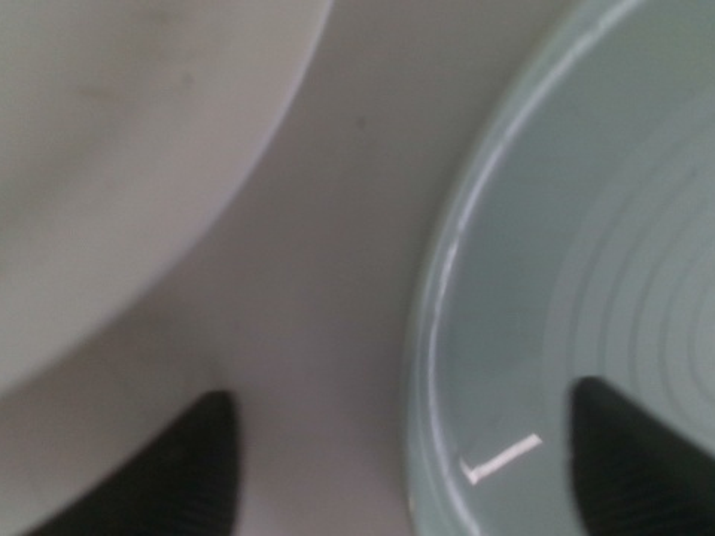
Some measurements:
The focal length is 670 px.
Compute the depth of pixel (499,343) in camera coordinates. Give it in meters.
approx. 0.125 m
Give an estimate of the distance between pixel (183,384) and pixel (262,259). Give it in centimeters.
approx. 2.5 cm
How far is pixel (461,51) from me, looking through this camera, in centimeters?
approx. 10.8 cm
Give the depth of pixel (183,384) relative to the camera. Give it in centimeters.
approx. 11.3 cm
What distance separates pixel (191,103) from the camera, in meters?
approx. 0.102 m
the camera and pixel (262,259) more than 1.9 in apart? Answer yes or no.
yes
